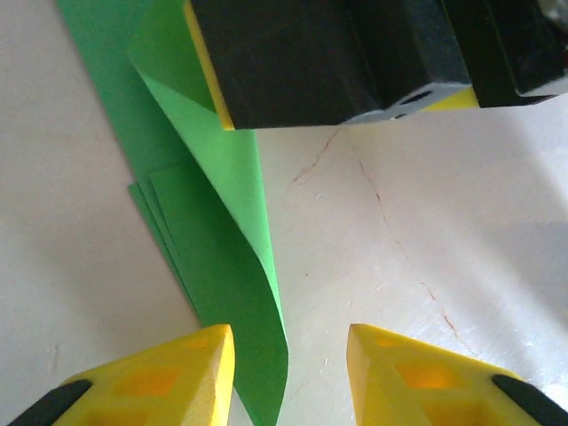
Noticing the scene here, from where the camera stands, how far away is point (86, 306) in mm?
103

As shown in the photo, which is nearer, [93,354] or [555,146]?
[93,354]

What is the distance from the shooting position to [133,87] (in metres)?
0.115

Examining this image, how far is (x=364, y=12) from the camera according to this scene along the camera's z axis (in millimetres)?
59

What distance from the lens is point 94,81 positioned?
111 millimetres

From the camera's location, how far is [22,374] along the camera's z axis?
9.4 centimetres

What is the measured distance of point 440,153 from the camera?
0.186m

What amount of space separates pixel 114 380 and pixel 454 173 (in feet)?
0.607

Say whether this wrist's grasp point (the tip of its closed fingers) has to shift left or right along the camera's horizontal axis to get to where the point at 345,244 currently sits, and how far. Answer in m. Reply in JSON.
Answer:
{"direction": "right", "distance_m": 0.025}

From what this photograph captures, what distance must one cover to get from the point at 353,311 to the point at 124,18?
0.140 meters

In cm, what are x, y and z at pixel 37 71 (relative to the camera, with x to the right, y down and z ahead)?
(-7.4, -4.2, 10.4)

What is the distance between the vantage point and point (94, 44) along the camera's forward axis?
112 millimetres

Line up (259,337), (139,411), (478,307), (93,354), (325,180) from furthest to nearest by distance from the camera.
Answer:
1. (478,307)
2. (325,180)
3. (259,337)
4. (93,354)
5. (139,411)

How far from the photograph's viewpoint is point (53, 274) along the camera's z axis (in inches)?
3.94

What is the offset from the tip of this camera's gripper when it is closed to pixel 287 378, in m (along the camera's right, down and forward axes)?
(-0.001, 0.026, 0.034)

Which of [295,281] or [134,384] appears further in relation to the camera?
[295,281]

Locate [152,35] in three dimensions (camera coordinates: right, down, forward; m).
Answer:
(-0.044, -0.059, 0.115)

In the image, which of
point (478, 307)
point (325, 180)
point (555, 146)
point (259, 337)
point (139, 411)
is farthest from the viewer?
point (555, 146)

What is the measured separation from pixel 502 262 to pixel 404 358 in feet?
0.546

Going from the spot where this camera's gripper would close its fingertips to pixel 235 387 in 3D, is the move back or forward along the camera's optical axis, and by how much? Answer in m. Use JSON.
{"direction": "forward", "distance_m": 0.025}

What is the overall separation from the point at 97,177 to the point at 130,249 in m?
0.025

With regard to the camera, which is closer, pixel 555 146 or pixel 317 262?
pixel 317 262

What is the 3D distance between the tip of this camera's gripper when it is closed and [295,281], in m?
0.044

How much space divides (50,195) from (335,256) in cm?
10.3

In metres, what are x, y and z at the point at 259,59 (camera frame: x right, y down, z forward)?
(-0.005, -0.031, 0.071)

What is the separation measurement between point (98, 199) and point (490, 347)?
20.3 cm

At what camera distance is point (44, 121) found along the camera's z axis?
0.338 feet
